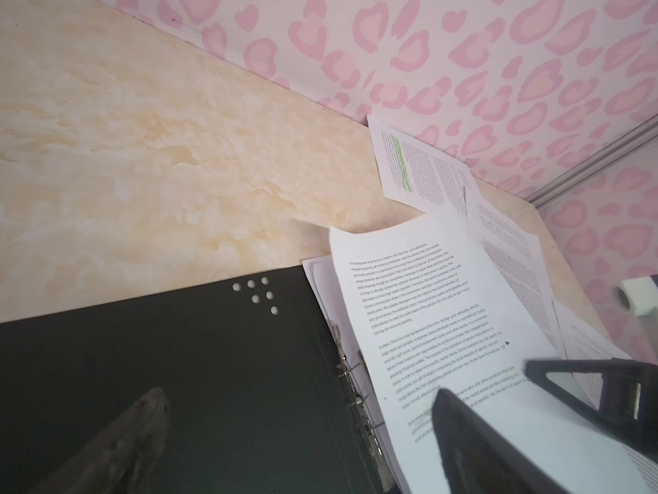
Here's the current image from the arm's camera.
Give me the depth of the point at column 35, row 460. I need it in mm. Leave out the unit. 140
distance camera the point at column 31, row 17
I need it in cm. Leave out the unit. 27.6
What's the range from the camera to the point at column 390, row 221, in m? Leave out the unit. 0.434
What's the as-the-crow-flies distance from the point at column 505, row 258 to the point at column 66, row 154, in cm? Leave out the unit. 66.7
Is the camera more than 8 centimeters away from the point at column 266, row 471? yes
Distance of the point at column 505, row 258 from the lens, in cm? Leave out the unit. 56.2
